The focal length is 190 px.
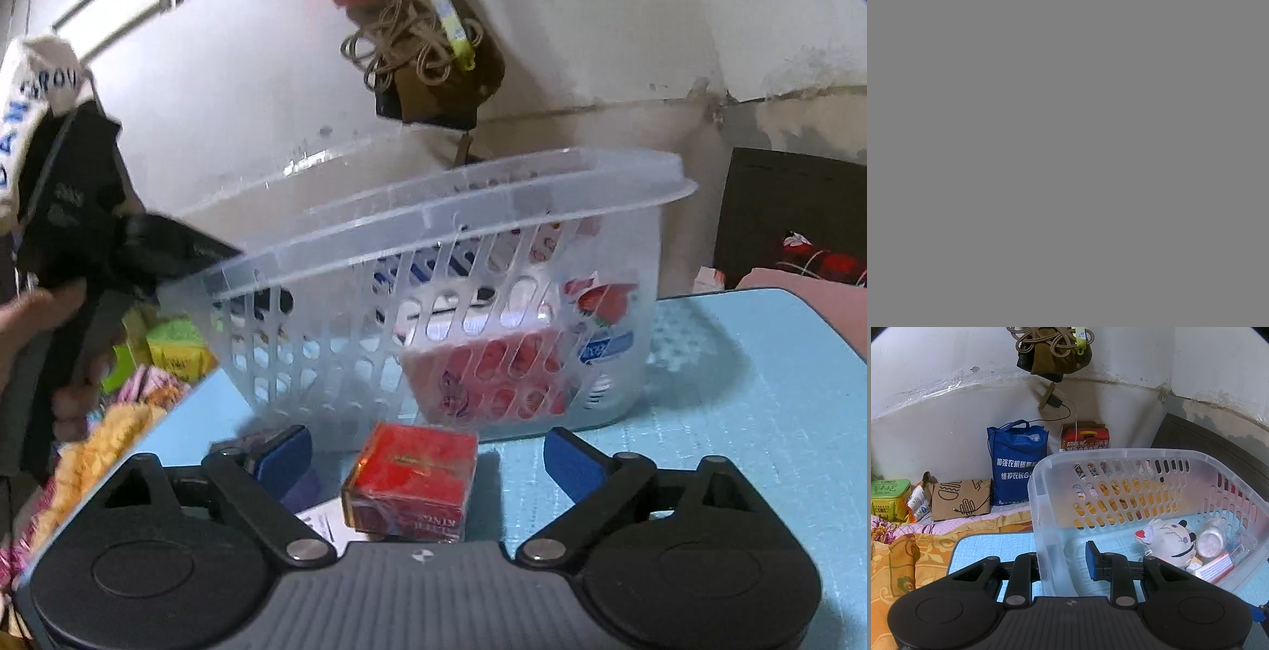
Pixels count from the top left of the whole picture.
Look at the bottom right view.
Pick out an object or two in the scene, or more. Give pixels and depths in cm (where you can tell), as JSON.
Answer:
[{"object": "clear jar", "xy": [1212, 538]}, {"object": "red-and-white box", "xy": [1217, 566]}, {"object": "light blue mat", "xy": [990, 545], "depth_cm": 24.8}, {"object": "plush toy", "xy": [1169, 541]}]

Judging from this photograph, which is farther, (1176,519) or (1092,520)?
(1176,519)

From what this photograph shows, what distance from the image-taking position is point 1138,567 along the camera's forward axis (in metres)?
0.09

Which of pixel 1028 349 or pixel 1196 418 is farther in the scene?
pixel 1196 418

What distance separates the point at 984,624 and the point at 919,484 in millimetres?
940

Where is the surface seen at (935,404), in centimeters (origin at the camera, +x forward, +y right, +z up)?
(55.0, -56.4, 41.8)

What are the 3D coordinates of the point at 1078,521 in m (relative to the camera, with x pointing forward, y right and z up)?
(0.236, 0.013, -0.022)

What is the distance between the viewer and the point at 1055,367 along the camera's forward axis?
1.670 ft

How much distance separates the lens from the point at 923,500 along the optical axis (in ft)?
2.21

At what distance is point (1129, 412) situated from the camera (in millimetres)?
965

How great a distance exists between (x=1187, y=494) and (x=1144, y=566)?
234mm

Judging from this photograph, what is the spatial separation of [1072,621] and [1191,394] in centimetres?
131.2

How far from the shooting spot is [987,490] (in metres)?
0.80

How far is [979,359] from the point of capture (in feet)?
1.72

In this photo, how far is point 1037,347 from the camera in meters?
0.44

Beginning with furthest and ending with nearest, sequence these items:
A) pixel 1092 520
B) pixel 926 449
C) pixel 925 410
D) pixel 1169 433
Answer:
1. pixel 1169 433
2. pixel 926 449
3. pixel 925 410
4. pixel 1092 520

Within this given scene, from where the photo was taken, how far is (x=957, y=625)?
4.2 centimetres

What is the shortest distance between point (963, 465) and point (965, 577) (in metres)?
0.86
